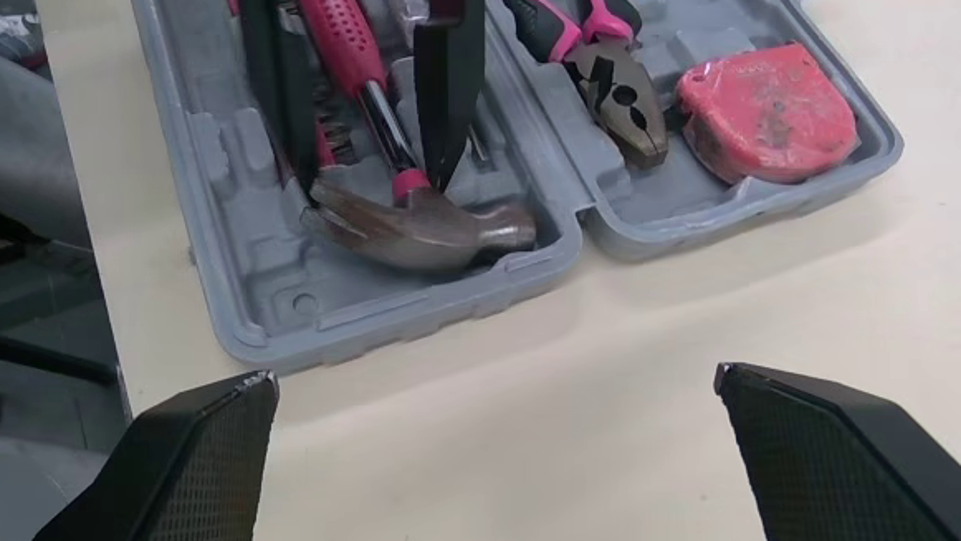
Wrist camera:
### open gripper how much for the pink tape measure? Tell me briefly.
The width of the pink tape measure is 2.3 in.

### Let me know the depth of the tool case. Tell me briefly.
The tool case sits 8.9 in from the camera.

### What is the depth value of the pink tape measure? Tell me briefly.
The camera is separated from the pink tape measure by 9.2 in.

